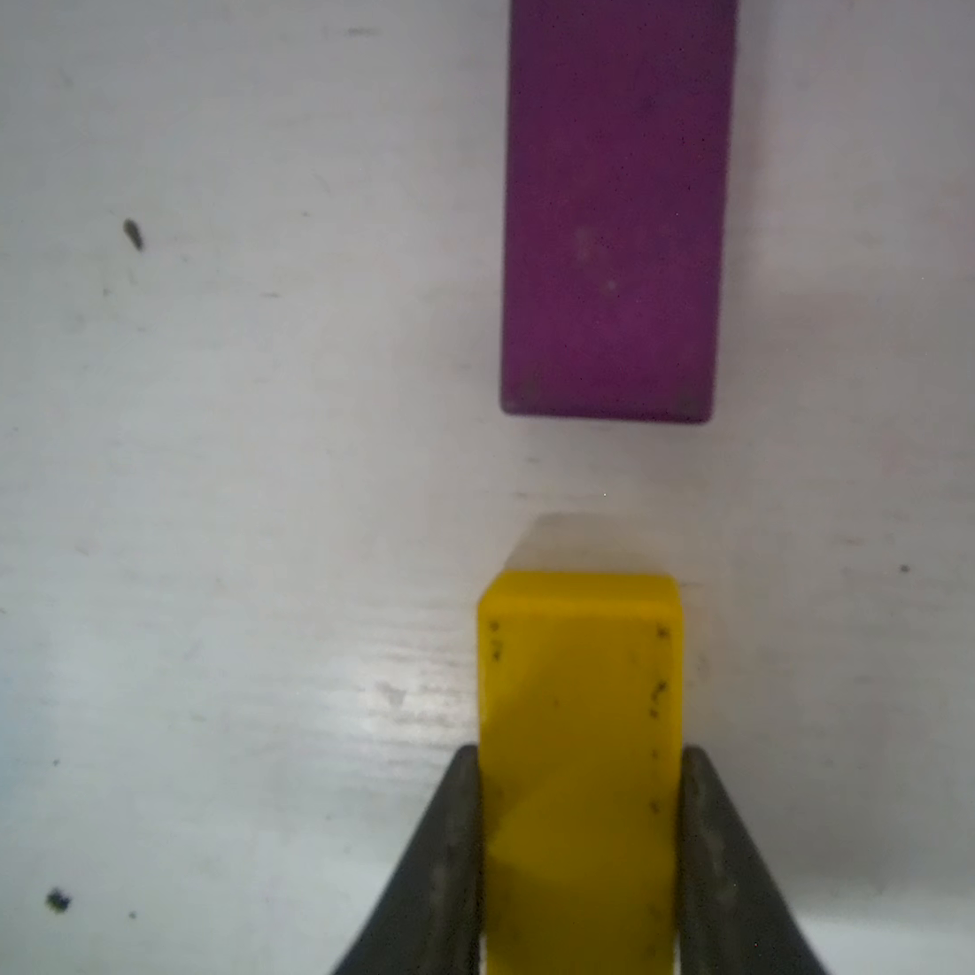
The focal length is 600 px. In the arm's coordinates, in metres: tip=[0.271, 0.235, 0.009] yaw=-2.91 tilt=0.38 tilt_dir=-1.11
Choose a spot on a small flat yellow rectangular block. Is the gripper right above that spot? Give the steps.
Small flat yellow rectangular block: pixel (581, 669)
Going straight down, the gripper lands at: (577, 779)
Error right in the image ≈ 0.001 m
Error up in the image ≈ 0.023 m
Image right, in the arm's axes = (cos(yaw), sin(yaw)) = (cos(-2.91), sin(-2.91)) = (-0.973, -0.230)
Image up, in the arm's axes = (-sin(yaw), cos(yaw)) = (0.230, -0.973)
Move = error right × image right + error up × image up = 0.001 × (-0.973, -0.230) + 0.023 × (0.230, -0.973) = (0.004, -0.023) m
Target = tip + move = (0.271, 0.235) + (0.004, -0.023) = (0.275, 0.212) m
Distance to move = √(0.004² + (-0.023)²) = 0.023 m
Lined up (within 0.02 m)? 0.023 ≥ 0.02, so no
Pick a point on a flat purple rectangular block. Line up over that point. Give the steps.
Flat purple rectangular block: pixel (611, 169)
Going straight down, the gripper lands at: (577, 779)
Error right in the image ≈ 0.004 m
Error up in the image ≈ 0.084 m
Image right, in the arm's axes = (cos(yaw), sin(yaw)) = (cos(-2.91), sin(-2.91)) = (-0.973, -0.230)
Image up, in the arm's axes = (-sin(yaw), cos(yaw)) = (0.230, -0.973)
Move = error right × image right + error up × image up = 0.004 × (-0.973, -0.230) + 0.084 × (0.230, -0.973) = (0.015, -0.083) m
Target = tip + move = (0.271, 0.235) + (0.015, -0.083) = (0.286, 0.152) m
Distance to move = √(0.015² + (-0.083)²) = 0.084 m
Lined up before the move (within 0.02 m)? 0.084 ≥ 0.02, so no
